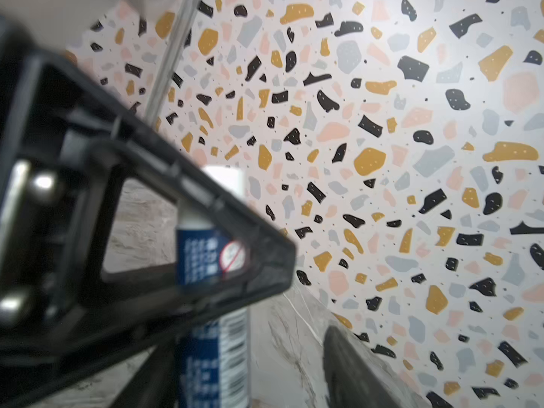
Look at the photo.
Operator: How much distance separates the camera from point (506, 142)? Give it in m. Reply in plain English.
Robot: Point (506, 142) is at a depth of 0.501 meters.
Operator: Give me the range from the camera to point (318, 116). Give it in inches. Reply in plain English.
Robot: The range from the camera to point (318, 116) is 23.9 inches.
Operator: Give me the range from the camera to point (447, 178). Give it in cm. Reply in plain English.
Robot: From the viewpoint of this photo, point (447, 178) is 54.6 centimeters away.
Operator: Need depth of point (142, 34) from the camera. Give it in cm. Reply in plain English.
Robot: The z-distance from the camera to point (142, 34) is 59.0 centimeters.
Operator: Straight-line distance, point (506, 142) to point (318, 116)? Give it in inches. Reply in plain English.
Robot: Going straight from point (506, 142) to point (318, 116) covers 13.8 inches.
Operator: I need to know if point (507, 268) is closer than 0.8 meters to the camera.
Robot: yes
